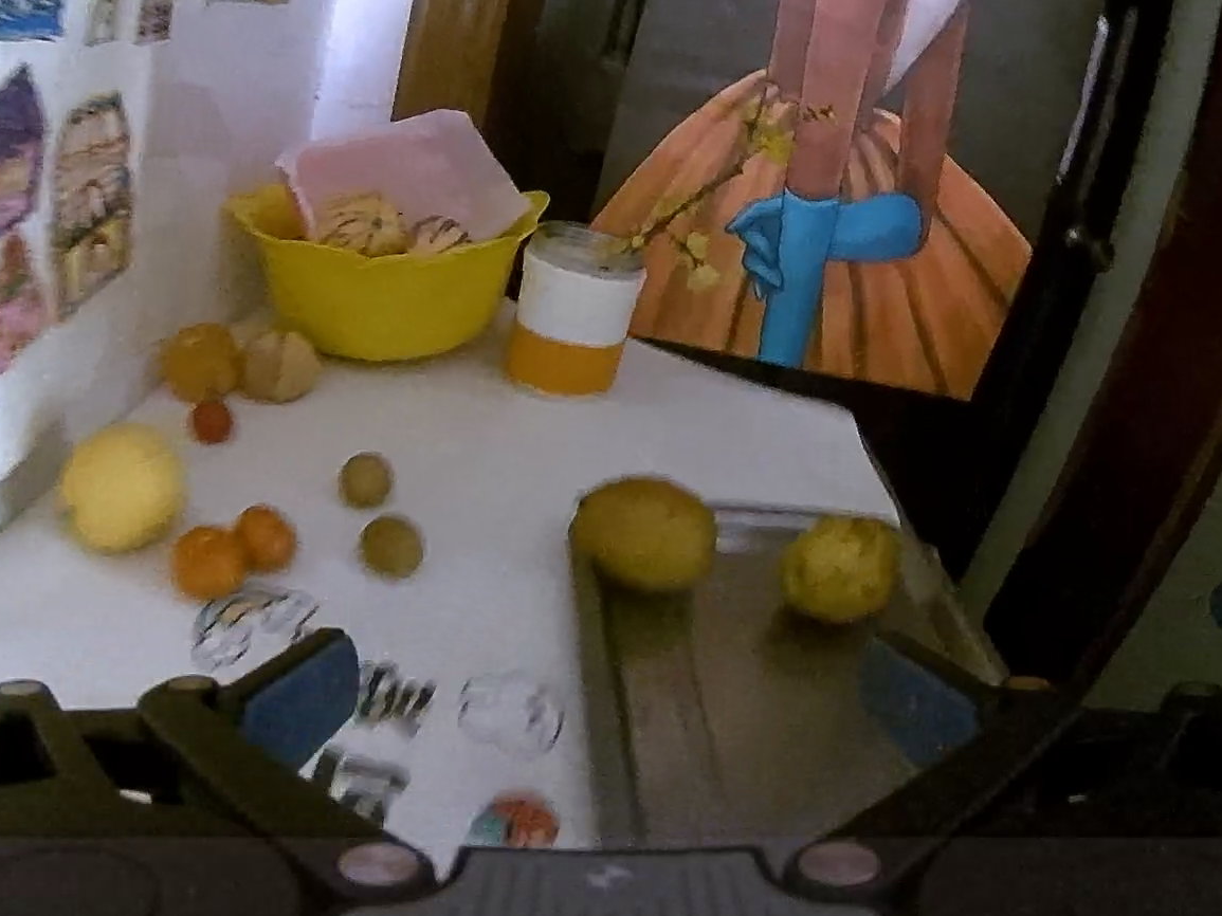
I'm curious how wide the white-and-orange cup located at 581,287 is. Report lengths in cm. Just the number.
7.5

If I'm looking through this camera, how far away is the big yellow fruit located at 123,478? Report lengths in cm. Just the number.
28.1

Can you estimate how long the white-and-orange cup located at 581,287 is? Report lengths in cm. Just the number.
11.4

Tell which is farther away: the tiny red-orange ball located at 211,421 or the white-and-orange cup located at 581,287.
white-and-orange cup

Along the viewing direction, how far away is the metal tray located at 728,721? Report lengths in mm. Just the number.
306

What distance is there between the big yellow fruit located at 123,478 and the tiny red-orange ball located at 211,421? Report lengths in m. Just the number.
0.109

